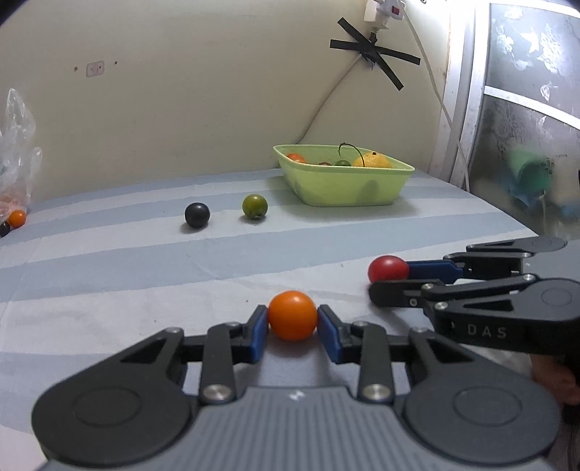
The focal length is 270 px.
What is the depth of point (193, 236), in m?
0.243
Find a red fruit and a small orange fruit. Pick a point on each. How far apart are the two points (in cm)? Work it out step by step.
Red fruit: at (387, 268), depth: about 18.2 cm
Small orange fruit: at (291, 323), depth: about 13.7 cm
Difference across the image: about 7.1 cm
Depth difference = 18.2 - 13.7 = 4.5 cm
Straight-line distance = sqrt(difference across the image^2 + depth difference^2) = sqrt(7.1^2 + 4.5^2) = 8.4 cm
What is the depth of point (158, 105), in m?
0.347
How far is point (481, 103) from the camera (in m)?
0.462
